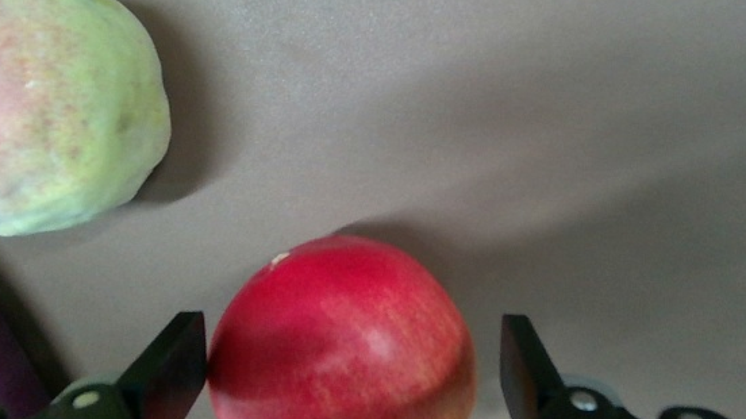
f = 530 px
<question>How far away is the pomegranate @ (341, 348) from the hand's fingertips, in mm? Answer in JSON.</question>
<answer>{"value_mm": 34}</answer>
